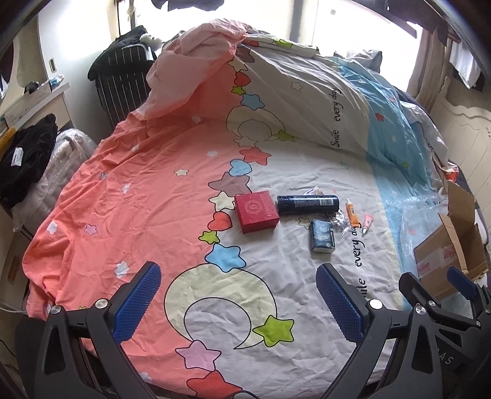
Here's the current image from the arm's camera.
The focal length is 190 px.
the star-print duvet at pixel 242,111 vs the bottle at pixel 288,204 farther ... the star-print duvet
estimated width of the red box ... 7.2 centimeters
